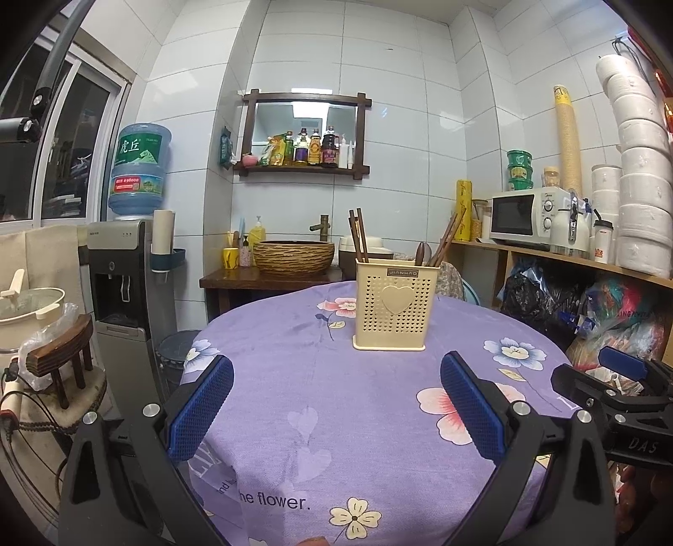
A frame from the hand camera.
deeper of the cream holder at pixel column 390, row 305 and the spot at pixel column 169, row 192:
spot at pixel column 169, row 192
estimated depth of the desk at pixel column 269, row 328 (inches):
20.3
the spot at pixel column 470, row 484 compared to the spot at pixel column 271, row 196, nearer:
spot at pixel column 470, row 484
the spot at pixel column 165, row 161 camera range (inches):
33.3
